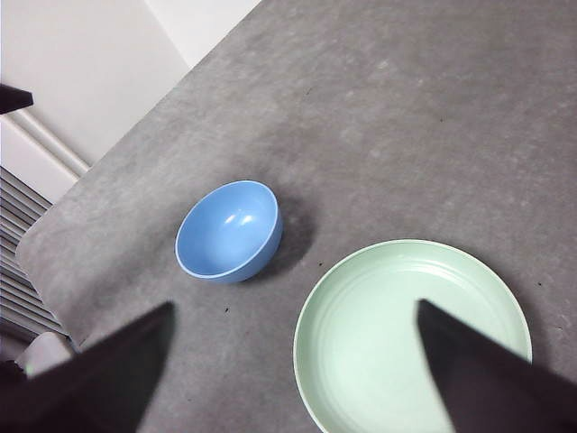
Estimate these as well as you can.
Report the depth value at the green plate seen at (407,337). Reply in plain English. The green plate has a depth from the camera of 37.5 centimetres.
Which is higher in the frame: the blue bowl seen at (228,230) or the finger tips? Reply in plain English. In the frame, the blue bowl seen at (228,230) appears higher than the finger tips.
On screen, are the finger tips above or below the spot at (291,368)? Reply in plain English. The finger tips appear above the spot at (291,368) in the image.
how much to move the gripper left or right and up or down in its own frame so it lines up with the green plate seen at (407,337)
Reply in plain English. The in-plane displacement from the gripper axis to the green plate seen at (407,337) amounts to 10.2 centimetres to the right and 16.8 centimetres down.
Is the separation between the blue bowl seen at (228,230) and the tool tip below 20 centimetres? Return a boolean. false
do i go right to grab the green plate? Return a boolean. true
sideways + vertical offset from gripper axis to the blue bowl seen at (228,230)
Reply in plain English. The in-plane displacement from the gripper axis to the blue bowl seen at (228,230) amounts to 8.8 centimetres to the left and 13.8 centimetres down.
